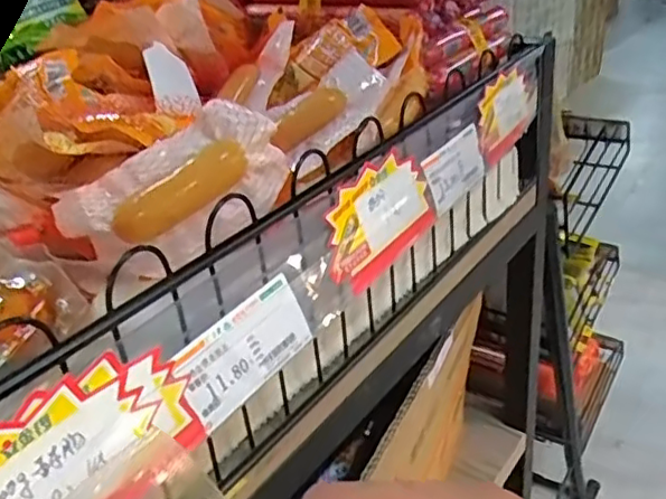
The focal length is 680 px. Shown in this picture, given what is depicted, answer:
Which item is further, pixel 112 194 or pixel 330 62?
pixel 330 62

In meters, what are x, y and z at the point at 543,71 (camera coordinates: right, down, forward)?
(0.192, -0.163, 0.612)

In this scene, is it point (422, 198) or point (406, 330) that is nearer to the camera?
point (422, 198)

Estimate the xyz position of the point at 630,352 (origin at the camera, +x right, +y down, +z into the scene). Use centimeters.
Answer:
(69.1, 24.0, 156.4)

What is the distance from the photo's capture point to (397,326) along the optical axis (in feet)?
1.615

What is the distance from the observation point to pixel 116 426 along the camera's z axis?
0.892 feet

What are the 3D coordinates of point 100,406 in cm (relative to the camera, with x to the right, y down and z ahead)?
(-9.2, 6.2, 26.8)

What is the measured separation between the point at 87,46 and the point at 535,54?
0.381 metres

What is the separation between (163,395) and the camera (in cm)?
29.0

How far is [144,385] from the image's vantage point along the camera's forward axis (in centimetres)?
28.3

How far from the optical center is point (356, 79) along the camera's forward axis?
1.467 ft

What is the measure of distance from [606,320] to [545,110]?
1.233m

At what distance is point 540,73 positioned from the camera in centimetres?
60.8

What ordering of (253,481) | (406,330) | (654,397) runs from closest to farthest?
(253,481)
(406,330)
(654,397)

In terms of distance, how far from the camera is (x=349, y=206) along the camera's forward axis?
384 mm

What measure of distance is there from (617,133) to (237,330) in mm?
715

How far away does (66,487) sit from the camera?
257 millimetres

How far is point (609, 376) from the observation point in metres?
1.169

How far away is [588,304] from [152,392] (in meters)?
0.811

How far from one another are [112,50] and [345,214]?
0.842ft

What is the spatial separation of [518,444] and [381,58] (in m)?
0.543

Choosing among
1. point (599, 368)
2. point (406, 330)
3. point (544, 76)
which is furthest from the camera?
point (599, 368)

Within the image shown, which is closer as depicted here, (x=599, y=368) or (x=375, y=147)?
(x=375, y=147)
